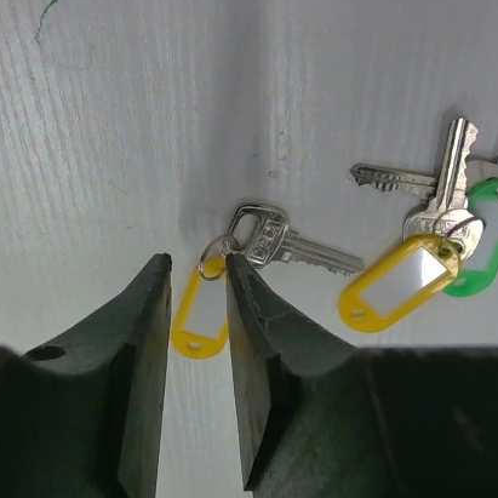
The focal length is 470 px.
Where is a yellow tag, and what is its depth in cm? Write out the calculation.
Pixel: (418, 268)
Edges: (344, 322), (451, 244)
Size in the image = sqrt((451 - 344)^2 + (322 - 244)^2) = 132 px
True size ≈ 4.8 cm
Depth = focal length * true size / size in the image = 470 * 4.8 / 132 = 17.1 cm
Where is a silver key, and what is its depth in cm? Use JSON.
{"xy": [273, 242], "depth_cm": 16.7}
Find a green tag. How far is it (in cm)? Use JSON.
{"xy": [480, 268], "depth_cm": 17.2}
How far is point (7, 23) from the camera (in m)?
0.134
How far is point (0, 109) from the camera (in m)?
0.145
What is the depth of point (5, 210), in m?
0.160
